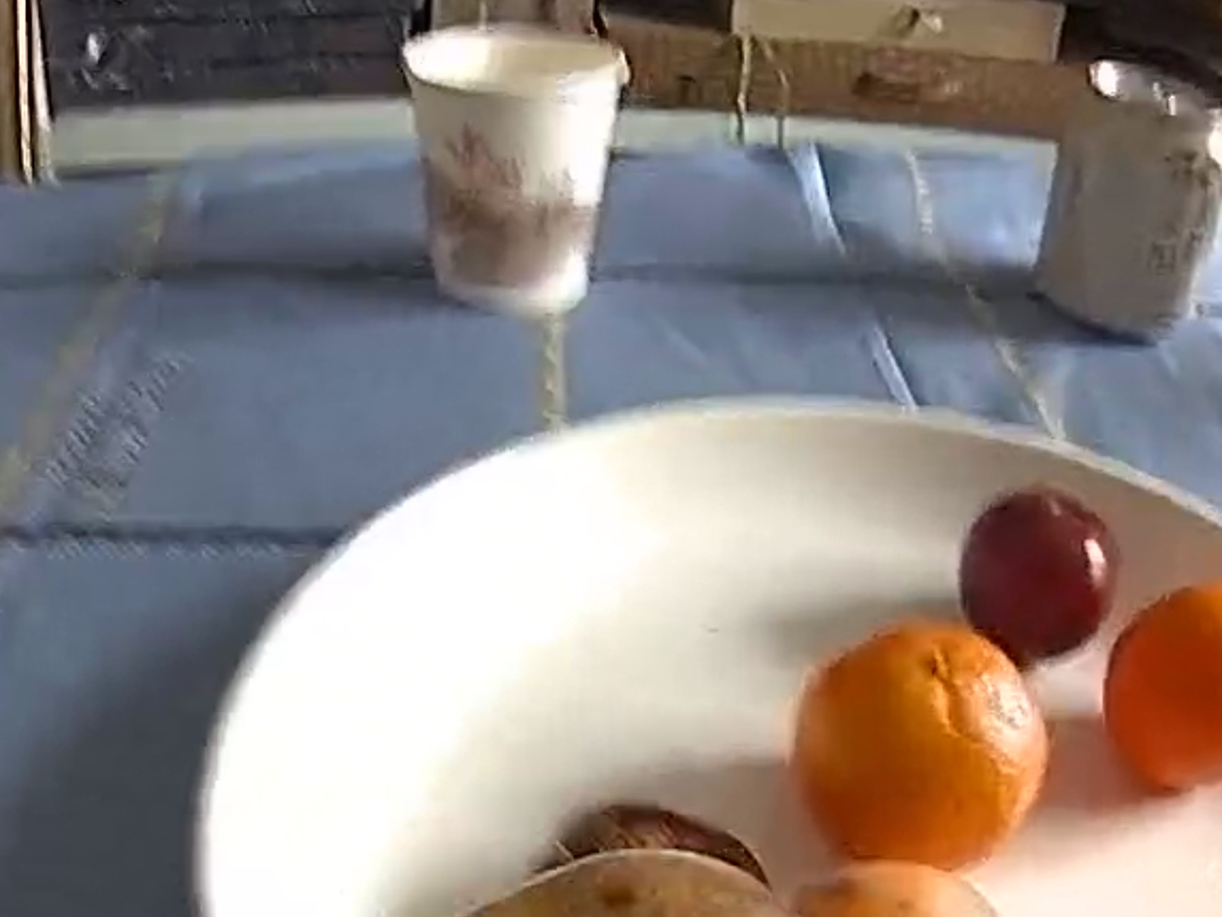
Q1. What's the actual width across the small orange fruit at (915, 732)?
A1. 0.046 meters.

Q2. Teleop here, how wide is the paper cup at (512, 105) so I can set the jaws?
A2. 0.061 meters.

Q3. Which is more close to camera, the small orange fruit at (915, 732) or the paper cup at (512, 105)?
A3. The small orange fruit.

